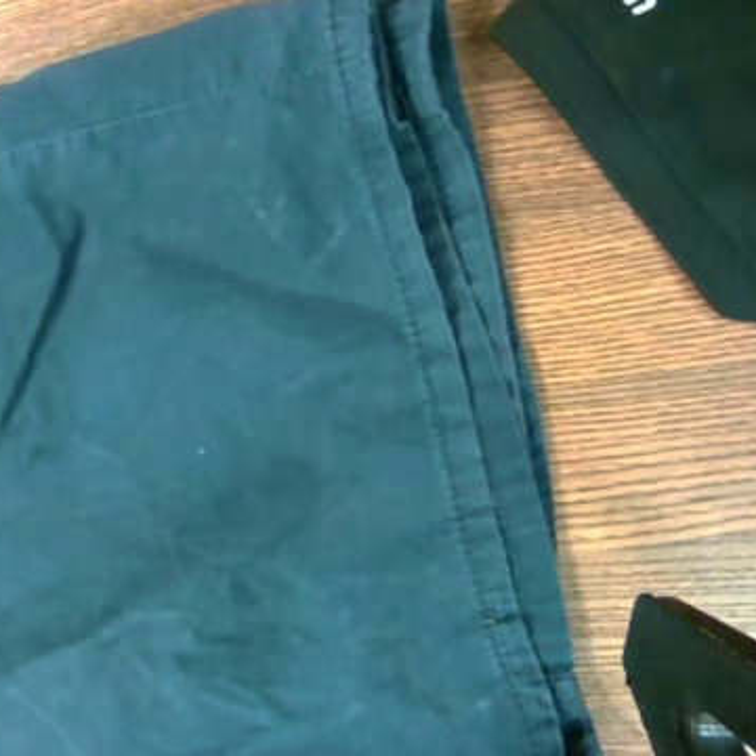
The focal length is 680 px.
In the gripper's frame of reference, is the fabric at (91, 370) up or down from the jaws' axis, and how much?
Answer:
2.4 cm down
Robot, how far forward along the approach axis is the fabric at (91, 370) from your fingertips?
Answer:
14.0 cm
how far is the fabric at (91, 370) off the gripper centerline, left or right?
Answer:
7.7 cm left
